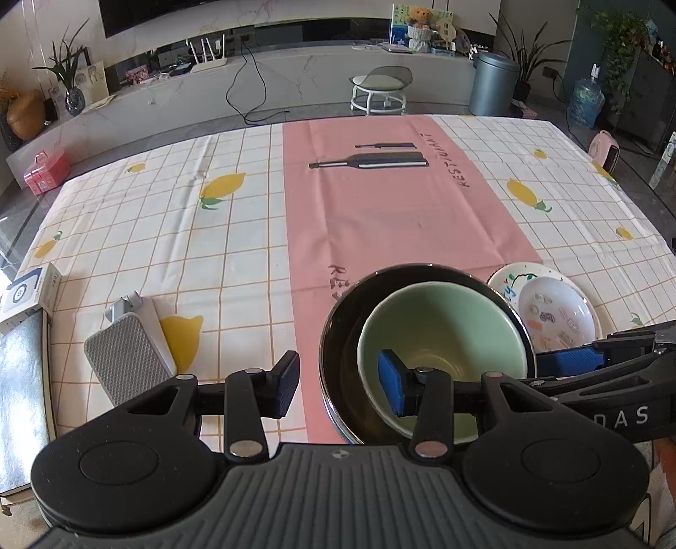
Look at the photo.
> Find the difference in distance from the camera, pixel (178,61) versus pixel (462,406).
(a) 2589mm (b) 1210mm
(b) 1210mm
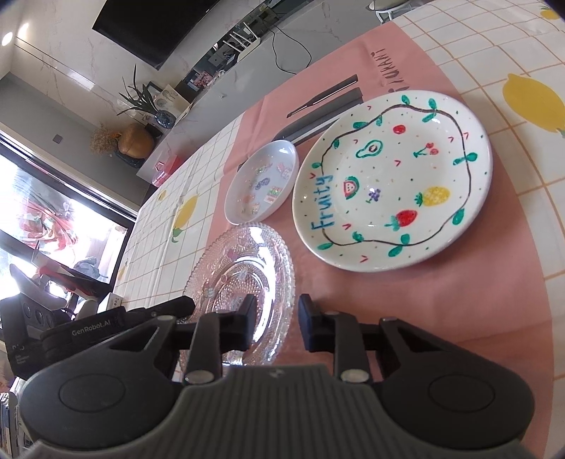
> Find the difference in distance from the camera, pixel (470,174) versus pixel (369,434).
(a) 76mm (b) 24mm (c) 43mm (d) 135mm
(a) 76mm
